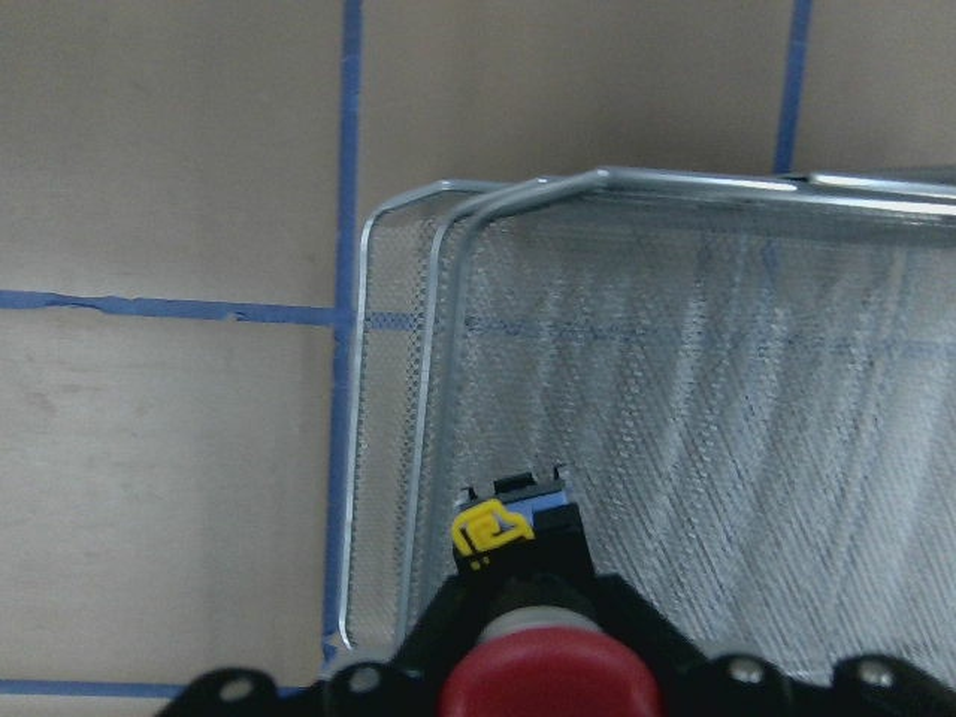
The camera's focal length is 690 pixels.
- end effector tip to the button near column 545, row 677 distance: 0.040 metres
